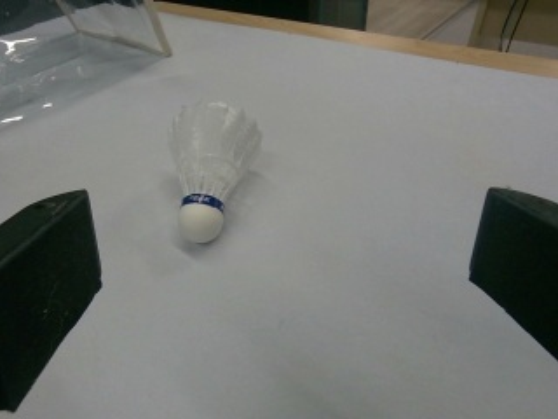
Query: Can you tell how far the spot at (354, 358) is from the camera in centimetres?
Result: approximately 16.8 centimetres
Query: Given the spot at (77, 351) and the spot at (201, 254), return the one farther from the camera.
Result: the spot at (201, 254)
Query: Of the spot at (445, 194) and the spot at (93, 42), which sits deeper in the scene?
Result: the spot at (93, 42)
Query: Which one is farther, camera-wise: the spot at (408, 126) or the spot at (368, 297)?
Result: the spot at (408, 126)
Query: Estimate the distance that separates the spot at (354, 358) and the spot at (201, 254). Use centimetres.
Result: approximately 10.0 centimetres
